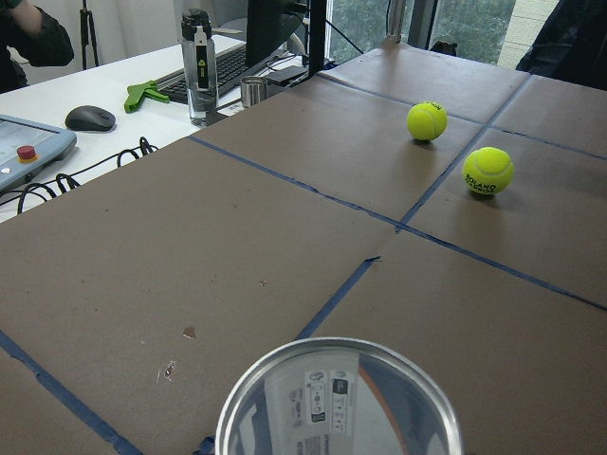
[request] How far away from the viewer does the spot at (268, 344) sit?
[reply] 41.7 cm
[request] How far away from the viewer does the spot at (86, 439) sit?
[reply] 33.9 cm
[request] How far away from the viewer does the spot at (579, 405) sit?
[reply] 38.1 cm
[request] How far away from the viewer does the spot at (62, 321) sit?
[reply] 42.7 cm
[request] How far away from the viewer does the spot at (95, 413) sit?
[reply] 35.5 cm
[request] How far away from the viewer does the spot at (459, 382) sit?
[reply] 39.4 cm
